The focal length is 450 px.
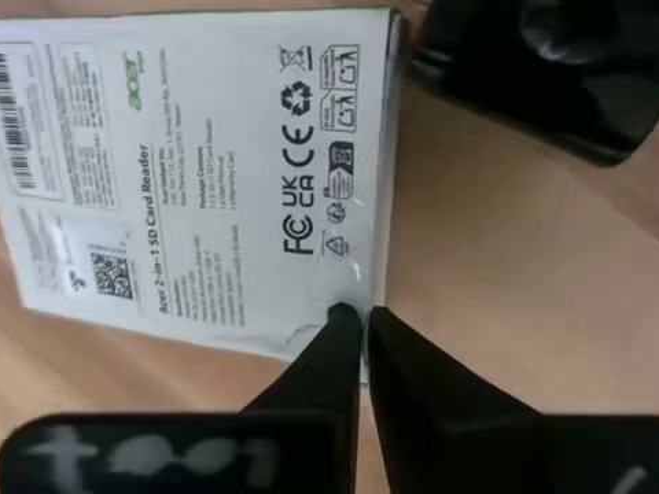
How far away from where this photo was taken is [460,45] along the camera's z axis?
69 mm

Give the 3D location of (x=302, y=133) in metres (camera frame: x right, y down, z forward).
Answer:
(-0.006, -0.024, 0.096)

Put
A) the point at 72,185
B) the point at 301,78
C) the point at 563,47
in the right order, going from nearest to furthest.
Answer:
1. the point at 563,47
2. the point at 301,78
3. the point at 72,185

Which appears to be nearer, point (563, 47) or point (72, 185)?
point (563, 47)

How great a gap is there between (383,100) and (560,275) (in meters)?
0.061

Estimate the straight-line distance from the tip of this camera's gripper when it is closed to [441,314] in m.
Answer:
0.024

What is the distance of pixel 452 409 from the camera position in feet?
0.199

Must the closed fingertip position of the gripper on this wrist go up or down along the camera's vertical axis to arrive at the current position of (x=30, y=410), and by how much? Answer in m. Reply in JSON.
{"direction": "down", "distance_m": 0.050}

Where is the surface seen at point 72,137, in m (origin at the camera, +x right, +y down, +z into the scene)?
(-0.064, -0.027, 0.109)

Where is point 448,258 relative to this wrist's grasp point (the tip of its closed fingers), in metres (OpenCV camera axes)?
(0.021, -0.017, 0.006)

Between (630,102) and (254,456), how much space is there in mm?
70

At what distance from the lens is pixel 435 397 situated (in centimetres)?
6.4

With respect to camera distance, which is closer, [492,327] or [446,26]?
[446,26]

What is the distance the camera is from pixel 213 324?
0.384ft

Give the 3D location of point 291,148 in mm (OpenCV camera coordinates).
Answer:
(-8, -21, 97)

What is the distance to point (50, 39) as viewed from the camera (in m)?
0.103

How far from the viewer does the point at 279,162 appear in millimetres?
99

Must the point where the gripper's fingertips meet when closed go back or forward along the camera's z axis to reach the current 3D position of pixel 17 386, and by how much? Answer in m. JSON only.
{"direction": "forward", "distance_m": 0.075}

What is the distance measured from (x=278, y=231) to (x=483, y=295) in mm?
56

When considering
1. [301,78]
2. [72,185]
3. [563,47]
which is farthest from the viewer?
[72,185]

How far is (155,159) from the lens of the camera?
0.347ft

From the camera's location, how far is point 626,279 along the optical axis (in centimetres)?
10.5

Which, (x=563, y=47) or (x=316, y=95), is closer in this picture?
(x=563, y=47)

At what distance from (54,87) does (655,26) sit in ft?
0.396

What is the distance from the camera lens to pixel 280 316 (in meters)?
0.111

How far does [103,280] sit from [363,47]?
91 mm

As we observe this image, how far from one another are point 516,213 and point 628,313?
0.122 feet
